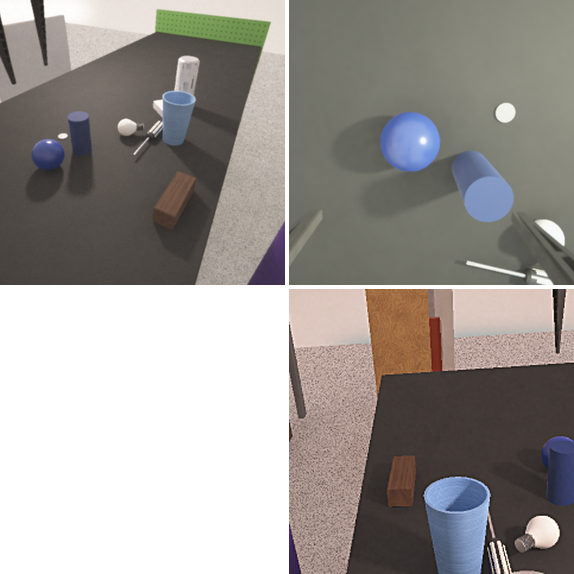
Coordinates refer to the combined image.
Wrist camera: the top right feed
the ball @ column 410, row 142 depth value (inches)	9
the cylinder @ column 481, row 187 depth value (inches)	8
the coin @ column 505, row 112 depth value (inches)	11
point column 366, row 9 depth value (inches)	10
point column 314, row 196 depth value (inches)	12
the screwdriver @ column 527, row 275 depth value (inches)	12
